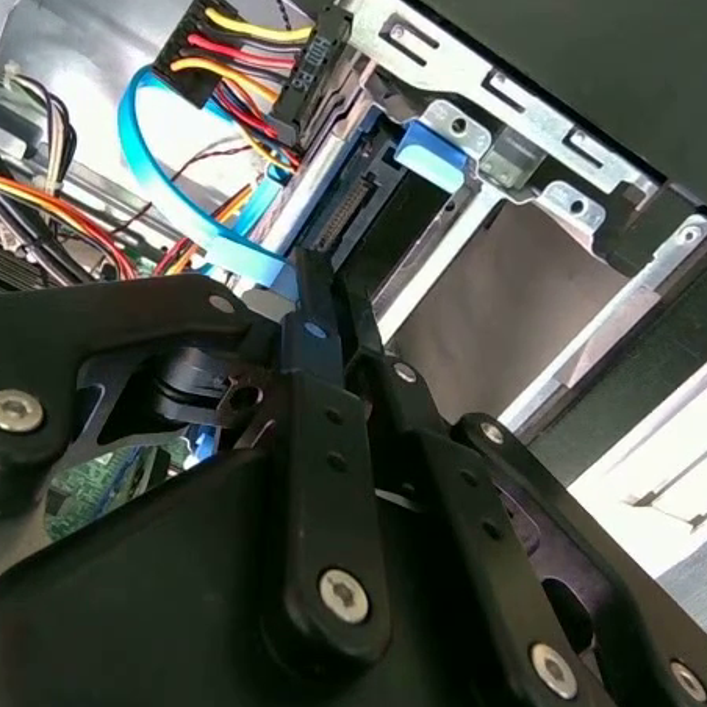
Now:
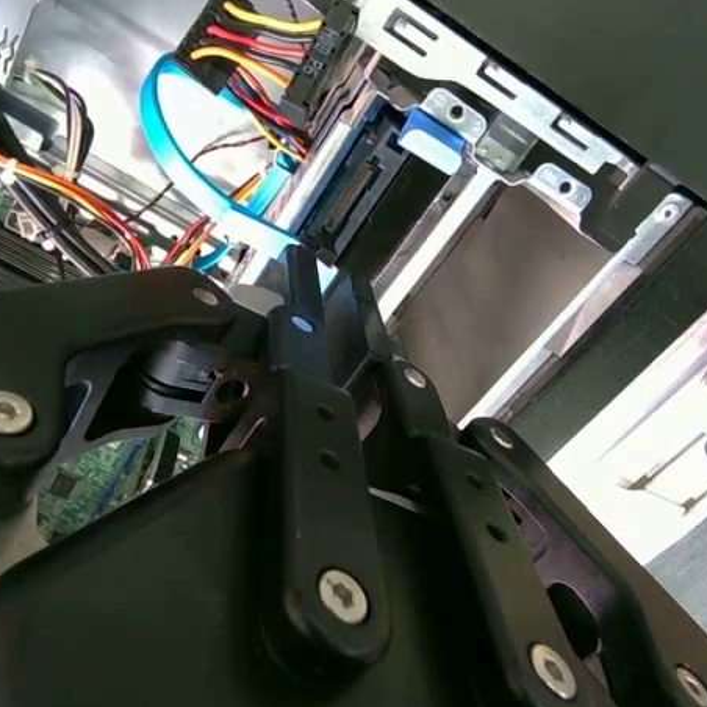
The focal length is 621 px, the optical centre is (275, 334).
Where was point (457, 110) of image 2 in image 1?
[459, 123]
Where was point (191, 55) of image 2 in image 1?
[171, 67]
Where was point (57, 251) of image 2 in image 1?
[38, 264]
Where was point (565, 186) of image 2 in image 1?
[577, 206]
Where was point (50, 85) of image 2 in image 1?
[31, 91]
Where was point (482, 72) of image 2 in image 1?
[487, 83]
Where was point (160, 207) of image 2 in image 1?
[148, 218]
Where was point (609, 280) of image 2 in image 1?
[624, 306]
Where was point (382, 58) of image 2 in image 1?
[378, 67]
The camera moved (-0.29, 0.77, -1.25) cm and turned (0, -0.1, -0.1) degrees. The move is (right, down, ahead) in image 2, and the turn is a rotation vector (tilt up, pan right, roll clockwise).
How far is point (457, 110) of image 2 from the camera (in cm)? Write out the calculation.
Match in image 1: (459, 123)
Lens distortion: small
With the camera's turn undone = (459, 123) rotated by (0, 0.1, 0.1) degrees = (461, 123)
Disparity in y = 123 − 110 = 13 px
Pixels from centre = 123 − 334 = -211 px
Depth = (focal length × move down − pixels from centre × move ahead) / disparity = (621 × 0.77 − (-211) × (-1.25)) / 13 = (478.17 − 263.75) / 13 = 214.42 / 13 = 16.5 cm
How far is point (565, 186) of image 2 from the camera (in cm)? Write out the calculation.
Match in image 1: (577, 206)
Lens distortion: small
With the camera's turn undone = (577, 206) rotated by (0, 0.1, 0.1) degrees = (579, 206)
Disparity in y = 206 − 186 = 20 px
Pixels from centre = 206 − 334 = -128 px
Depth = (focal length × move down − pixels from centre × move ahead) / disparity = (621 × 0.77 − (-128) × (-1.25)) / 20 = (478.17 − 160) / 20 = 318.17 / 20 = 15.9 cm
